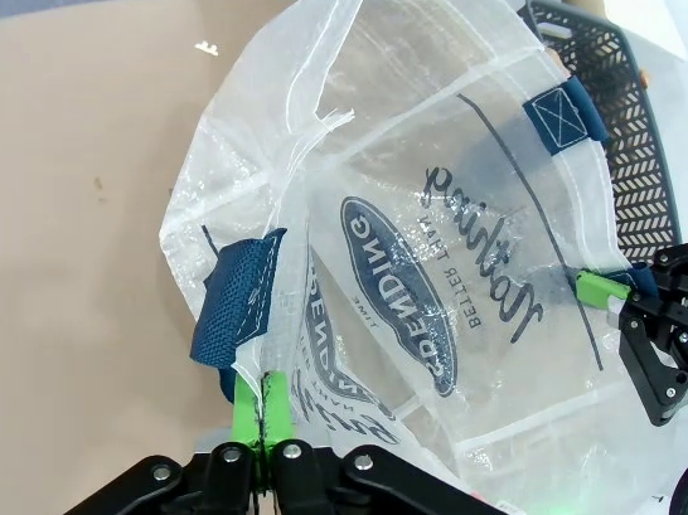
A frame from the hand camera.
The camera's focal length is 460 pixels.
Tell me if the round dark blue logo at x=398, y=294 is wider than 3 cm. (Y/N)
Y
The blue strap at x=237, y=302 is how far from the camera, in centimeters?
approximately 13.7 cm
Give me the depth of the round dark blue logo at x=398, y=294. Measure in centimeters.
approximately 30.5 cm
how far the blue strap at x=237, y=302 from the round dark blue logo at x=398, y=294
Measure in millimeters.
approximately 191 mm
